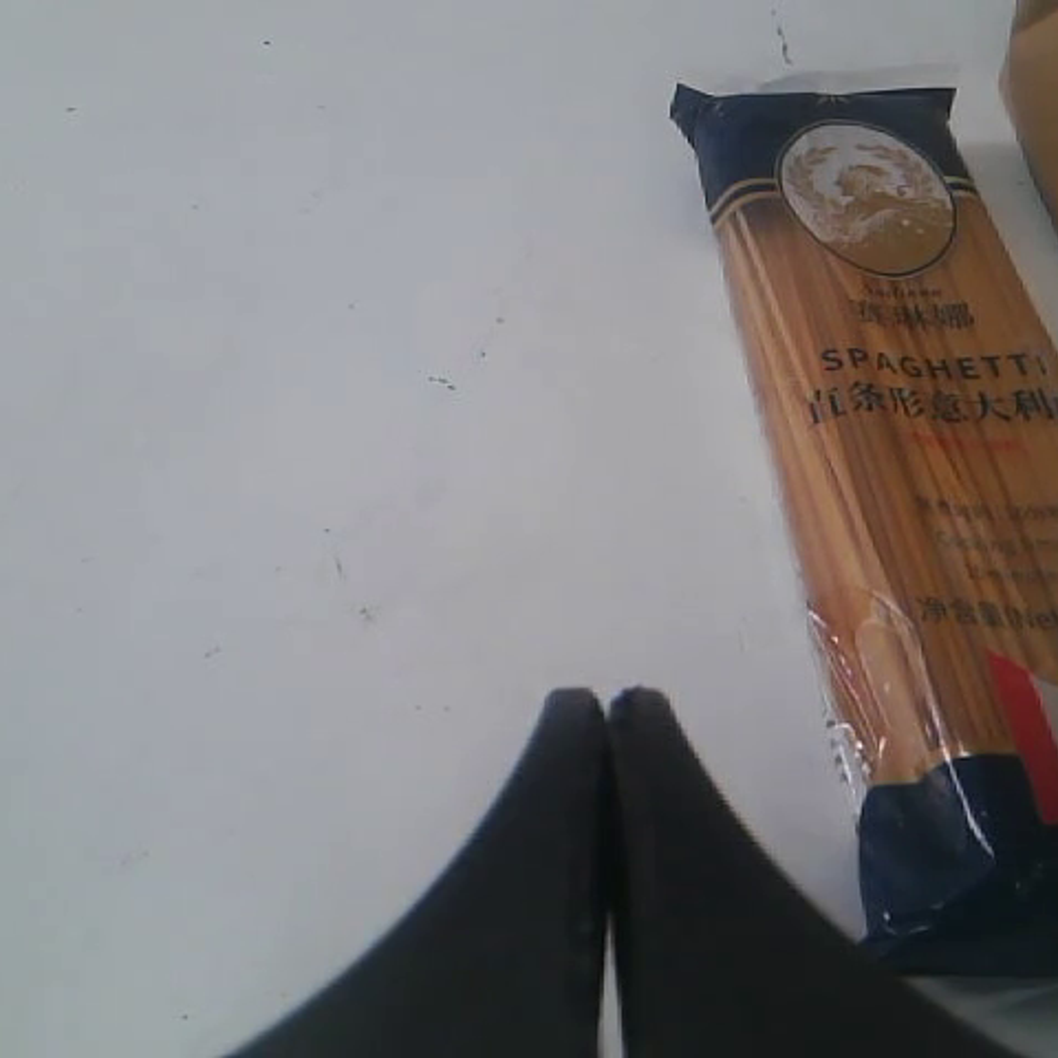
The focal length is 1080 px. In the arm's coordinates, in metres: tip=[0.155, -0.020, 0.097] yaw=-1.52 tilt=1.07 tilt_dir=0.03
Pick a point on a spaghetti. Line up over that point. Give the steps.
Spaghetti: at (924, 483)
Spot straight below the gripper: (574, 1042)
Offset right in the image ≈ 0.070 m
Offset up in the image ≈ 0.092 m
Image right, in the arm's axes = (cos(yaw), sin(yaw)) = (cos(-1.52), sin(-1.52)) = (0.051, -0.999)
Image up, in the arm's axes = (-sin(yaw), cos(yaw)) = (0.999, 0.051)
Move = offset right × image right + offset up × image up = 0.070 × (0.051, -0.999) + 0.092 × (0.999, 0.051) = (0.095, -0.065) m
Goal = tip + move = (0.155, -0.020) + (0.095, -0.065) = (0.250, -0.085) m
Length of the move = √(0.095² + (-0.065)²) = 0.115 m
Lined up before moving (within 0.02 m)? 0.115 ≥ 0.02, so no
